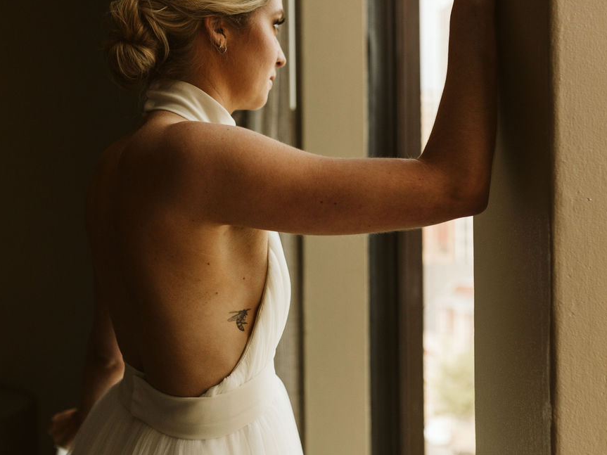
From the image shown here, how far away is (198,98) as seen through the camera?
34.8 inches

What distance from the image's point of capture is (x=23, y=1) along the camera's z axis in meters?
2.74

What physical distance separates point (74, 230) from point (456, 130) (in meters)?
2.55

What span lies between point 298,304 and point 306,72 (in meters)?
0.61

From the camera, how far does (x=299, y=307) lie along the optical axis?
5.19 feet

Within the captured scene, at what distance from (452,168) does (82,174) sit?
2542mm

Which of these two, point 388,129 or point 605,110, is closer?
point 605,110

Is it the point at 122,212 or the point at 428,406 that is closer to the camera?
the point at 122,212

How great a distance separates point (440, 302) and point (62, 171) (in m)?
2.76

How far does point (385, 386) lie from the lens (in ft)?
5.73

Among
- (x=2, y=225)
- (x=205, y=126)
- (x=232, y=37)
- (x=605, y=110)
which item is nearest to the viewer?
(x=605, y=110)

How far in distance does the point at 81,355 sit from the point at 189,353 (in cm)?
226

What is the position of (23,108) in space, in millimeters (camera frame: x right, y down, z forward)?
(-1314, -558, 2764)

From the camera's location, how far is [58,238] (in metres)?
2.82

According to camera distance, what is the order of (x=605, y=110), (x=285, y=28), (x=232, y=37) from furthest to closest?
(x=285, y=28)
(x=232, y=37)
(x=605, y=110)

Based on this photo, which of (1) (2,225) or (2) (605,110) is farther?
(1) (2,225)

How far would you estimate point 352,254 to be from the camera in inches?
63.3

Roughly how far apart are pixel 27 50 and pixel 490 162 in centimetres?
270

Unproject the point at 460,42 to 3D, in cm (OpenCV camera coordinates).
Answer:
(17, -20, 66)

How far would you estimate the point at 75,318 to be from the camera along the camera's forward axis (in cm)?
284

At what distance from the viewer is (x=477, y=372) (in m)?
0.81

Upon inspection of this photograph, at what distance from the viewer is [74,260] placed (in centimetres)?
284

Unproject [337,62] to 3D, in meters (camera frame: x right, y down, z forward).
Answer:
(0.09, -0.43, 1.57)
